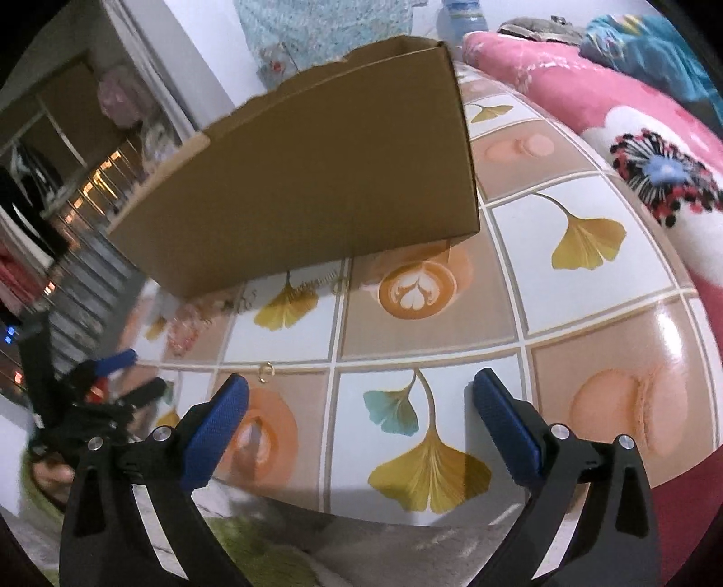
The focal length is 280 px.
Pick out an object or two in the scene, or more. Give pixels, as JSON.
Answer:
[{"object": "gold ring", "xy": [265, 373]}]

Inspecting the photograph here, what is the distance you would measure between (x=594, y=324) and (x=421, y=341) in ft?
0.289

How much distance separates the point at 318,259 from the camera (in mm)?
195

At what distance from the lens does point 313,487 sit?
0.114 m

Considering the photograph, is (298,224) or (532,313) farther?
(298,224)

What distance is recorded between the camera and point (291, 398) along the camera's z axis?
0.147 metres

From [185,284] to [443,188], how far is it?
24.1cm

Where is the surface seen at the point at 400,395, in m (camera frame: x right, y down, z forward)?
(0.020, 0.046, 0.126)

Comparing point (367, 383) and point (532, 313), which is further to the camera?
point (367, 383)

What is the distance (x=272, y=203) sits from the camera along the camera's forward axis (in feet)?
0.493

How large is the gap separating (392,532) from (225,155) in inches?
7.83

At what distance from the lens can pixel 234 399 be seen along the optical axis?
0.097 meters

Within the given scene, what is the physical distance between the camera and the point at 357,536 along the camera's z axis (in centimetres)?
9.4

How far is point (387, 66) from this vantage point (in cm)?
8.2

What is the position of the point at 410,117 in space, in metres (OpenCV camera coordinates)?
(0.023, -0.080, 0.103)

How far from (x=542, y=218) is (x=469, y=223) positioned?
4.7 cm

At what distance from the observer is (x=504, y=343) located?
11.6cm
